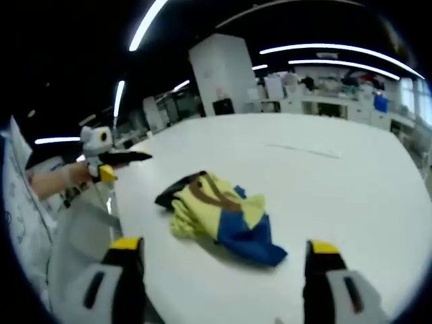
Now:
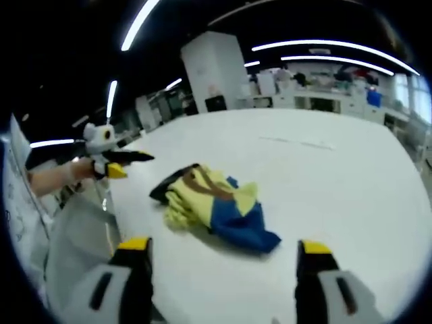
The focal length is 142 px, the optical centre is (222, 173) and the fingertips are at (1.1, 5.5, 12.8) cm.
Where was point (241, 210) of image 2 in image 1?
[248, 222]
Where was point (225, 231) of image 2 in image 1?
[232, 244]
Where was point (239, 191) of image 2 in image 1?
[246, 202]
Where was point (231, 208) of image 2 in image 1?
[238, 220]
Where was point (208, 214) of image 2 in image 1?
[215, 227]
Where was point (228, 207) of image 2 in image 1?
[235, 219]
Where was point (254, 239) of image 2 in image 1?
[260, 253]
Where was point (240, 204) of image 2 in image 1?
[248, 216]
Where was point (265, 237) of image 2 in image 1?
[272, 251]
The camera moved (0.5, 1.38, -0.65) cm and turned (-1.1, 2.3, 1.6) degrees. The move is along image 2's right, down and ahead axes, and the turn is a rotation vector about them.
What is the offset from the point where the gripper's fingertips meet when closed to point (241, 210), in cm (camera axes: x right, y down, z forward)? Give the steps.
Match in image 1: (248, 222)
Lens distortion: small
Without the rotation = (248, 222) rotated by (1.1, -2.3, -1.6) degrees = (243, 218)
Shift in y = 218 - 210 = 8 px, too small to triangulate
Depth by eye ≈ 22.8 cm
Right of the camera = (x - centre x) · depth / focal length = (241 - 222) · 22.8 / 142 = 3.1 cm
Down from the camera = (y - centre y) · depth / focal length = (210 - 173) · 22.8 / 142 = 5.9 cm
From the fingertips = (right, down, depth) - fingertips = (3.1, 5.9, 22.8) - (1.1, 5.5, 12.8) = (2.0, 0.4, 10.0) cm
Between the fingers? no
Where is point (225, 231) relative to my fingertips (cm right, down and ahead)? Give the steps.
Match in image 1: (232, 244)
Lens distortion: small
Without the rotation = (232, 244) rotated by (1.1, -2.3, -1.6) degrees = (228, 240)
Shift in y = 240 - 231 = 9 px, too small to triangulate
Depth by eye ≈ 18.9 cm
Right of the camera ≈ 0.5 cm
Down from the camera ≈ 8.1 cm
From the fingertips = (right, down, depth) - fingertips = (0.5, 8.1, 18.9) - (1.1, 5.5, 12.8) = (-0.6, 2.6, 6.1) cm
Between the fingers? no
